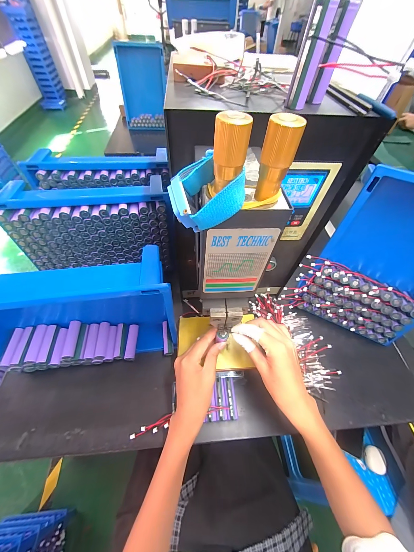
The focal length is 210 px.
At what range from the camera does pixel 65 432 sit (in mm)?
342

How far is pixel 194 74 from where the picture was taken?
0.237m

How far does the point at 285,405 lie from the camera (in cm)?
26.9

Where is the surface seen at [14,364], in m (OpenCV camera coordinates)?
(-0.318, 0.146, 0.347)

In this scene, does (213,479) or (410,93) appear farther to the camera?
(410,93)

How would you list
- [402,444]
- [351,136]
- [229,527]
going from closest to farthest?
[351,136] < [229,527] < [402,444]

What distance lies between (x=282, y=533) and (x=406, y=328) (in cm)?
43.3

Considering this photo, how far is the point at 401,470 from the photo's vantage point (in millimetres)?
543

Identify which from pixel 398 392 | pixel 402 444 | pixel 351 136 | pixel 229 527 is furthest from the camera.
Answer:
pixel 402 444

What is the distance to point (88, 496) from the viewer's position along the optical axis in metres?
0.838

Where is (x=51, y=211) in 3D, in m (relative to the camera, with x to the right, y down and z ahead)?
(-0.277, -0.115, 0.373)

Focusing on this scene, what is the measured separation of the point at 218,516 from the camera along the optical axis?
1.255 feet

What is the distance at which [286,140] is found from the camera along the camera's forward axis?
13.1 cm

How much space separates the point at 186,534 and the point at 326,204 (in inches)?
23.69

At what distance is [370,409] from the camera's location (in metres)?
0.385

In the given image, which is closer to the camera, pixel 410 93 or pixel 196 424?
pixel 196 424

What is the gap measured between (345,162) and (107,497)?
1.320 meters

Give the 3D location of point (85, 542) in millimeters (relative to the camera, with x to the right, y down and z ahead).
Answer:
(-445, 974, 767)

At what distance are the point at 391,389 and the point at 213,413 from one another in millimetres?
357

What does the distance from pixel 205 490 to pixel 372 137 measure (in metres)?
0.621

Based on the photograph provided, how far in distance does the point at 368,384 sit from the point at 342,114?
462mm

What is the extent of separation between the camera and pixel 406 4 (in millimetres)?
376

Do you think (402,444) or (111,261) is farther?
(402,444)
